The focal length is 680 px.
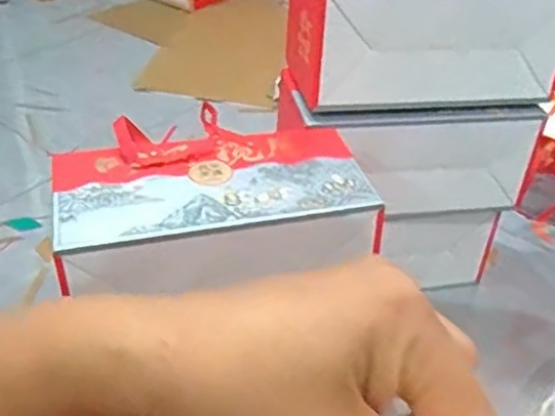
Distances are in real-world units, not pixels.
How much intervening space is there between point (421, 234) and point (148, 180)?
532 millimetres

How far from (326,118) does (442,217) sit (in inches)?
11.82

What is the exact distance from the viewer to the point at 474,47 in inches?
42.71

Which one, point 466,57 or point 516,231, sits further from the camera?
point 516,231

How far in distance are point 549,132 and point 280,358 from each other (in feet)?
4.820

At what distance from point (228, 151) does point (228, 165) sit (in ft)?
0.100

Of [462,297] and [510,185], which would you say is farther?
[462,297]

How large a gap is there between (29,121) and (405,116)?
132.0 centimetres

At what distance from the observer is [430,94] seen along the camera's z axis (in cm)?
112.4

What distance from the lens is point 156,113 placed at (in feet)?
6.243

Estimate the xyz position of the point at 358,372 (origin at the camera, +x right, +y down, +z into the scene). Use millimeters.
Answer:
(21, 43, 179)

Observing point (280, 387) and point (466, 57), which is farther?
point (466, 57)

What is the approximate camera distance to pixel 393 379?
181mm

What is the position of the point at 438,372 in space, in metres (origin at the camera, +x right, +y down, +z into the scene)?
(0.043, 0.044, 0.183)

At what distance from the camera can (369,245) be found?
0.863 metres

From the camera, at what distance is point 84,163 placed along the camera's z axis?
89.3 centimetres

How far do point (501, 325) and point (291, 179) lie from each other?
70.2 centimetres

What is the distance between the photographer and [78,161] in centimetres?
89.5

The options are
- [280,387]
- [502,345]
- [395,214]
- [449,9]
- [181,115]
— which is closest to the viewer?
[280,387]

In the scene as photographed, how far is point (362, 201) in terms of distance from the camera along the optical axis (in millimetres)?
848

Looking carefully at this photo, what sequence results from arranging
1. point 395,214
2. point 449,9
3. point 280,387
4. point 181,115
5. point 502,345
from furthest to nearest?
1. point 181,115
2. point 502,345
3. point 395,214
4. point 449,9
5. point 280,387

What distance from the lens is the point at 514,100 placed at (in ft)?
3.695

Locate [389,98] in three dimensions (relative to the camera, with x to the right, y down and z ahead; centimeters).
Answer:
(18.4, -18.0, 111.9)
